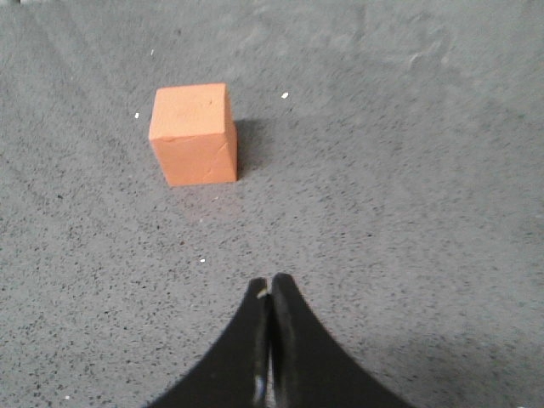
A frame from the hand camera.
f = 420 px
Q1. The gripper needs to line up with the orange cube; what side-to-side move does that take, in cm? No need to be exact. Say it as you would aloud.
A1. Six centimetres to the left.

